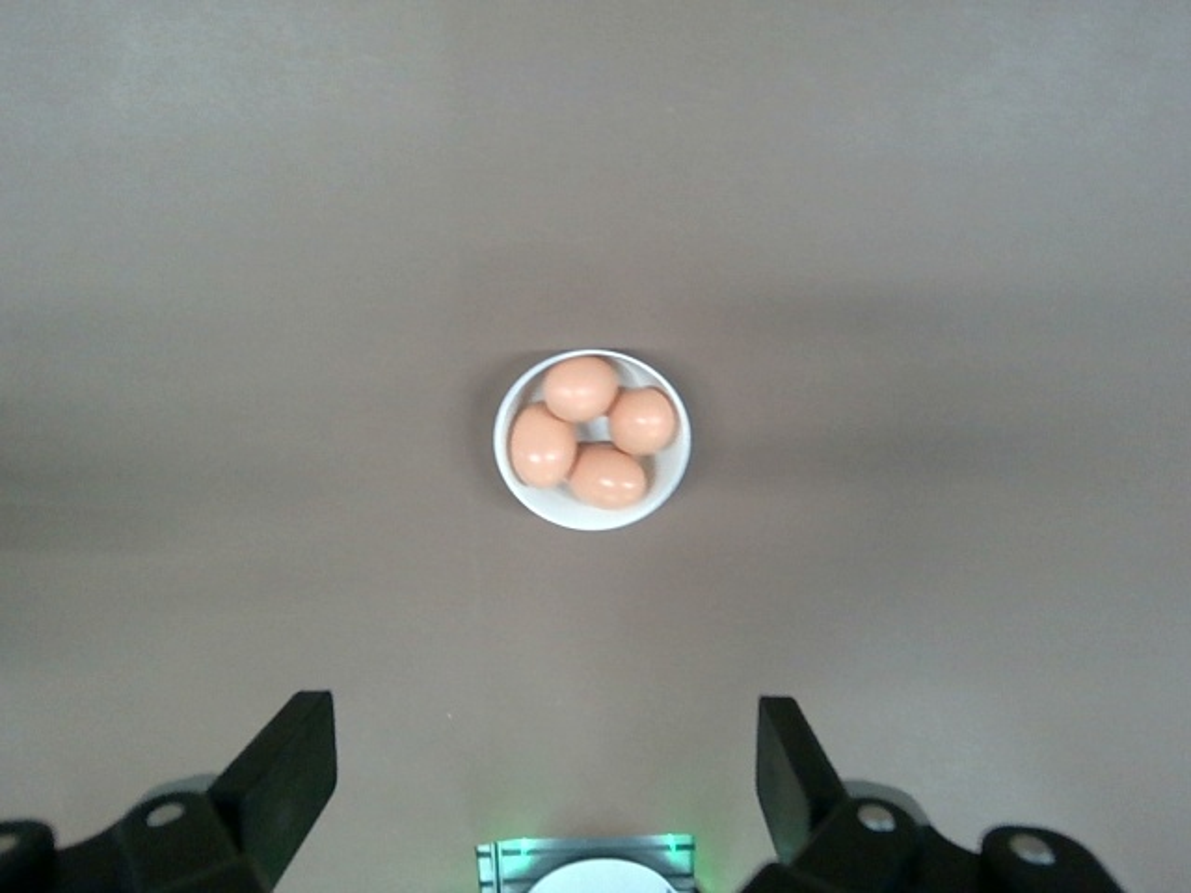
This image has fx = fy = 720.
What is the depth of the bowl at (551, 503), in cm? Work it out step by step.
Physical size ≈ 12.3 cm
Edges: (494, 439), (689, 439)
Size in pixels = 689 − 494 = 195 px
Depth = focal length × physical size ÷ size in pixels = 720 × 12.3 ÷ 195 = 45.4 cm
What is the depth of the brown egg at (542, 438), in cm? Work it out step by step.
Physical size ≈ 5.1 cm
Edges: (542, 404), (542, 486)
Size in pixels = 486 − 404 = 82 px
Depth = focal length × physical size ÷ size in pixels = 720 × 5.1 ÷ 82 = 44.8 cm
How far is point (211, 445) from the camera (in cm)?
48.9
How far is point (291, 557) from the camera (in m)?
0.52
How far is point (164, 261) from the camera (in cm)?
44.2
